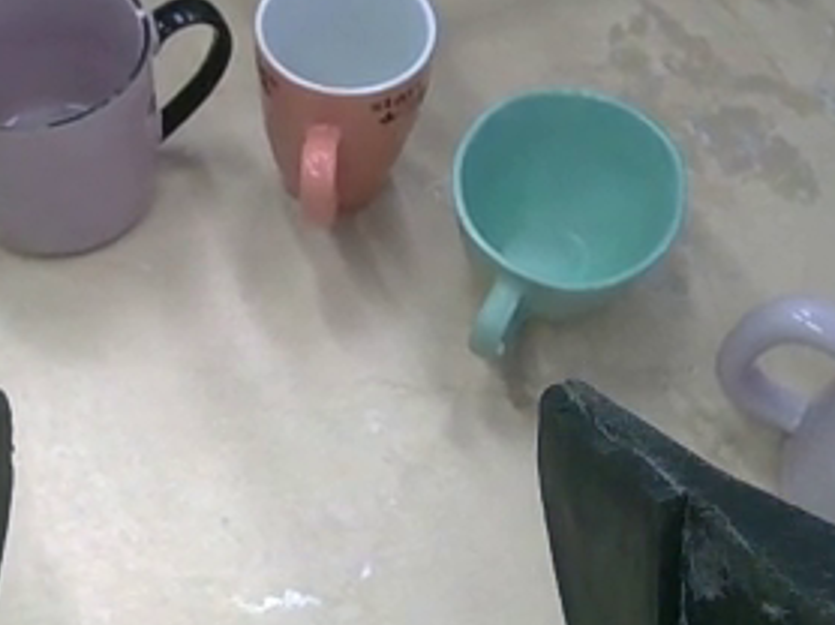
Operator: Would the pale green mug @ (x=572, y=181) be cut away before the middle if you cropped the photo bit by bit from its right side?
Robot: Yes
Operator: With the camera turning rightward, would whatever is at the centre of the current view leave the shot later or earlier than the pale green mug @ (x=572, y=181)?
Robot: Earlier
